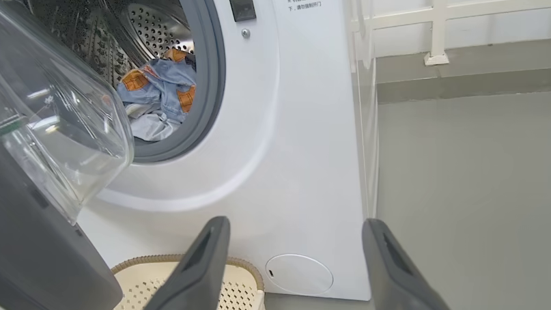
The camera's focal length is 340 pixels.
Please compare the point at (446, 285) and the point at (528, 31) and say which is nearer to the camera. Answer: the point at (446, 285)
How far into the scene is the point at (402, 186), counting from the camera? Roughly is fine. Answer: 28 inches
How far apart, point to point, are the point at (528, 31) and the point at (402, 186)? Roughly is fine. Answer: 29 inches
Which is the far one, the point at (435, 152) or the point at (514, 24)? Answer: the point at (514, 24)
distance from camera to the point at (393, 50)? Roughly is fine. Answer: 42 inches
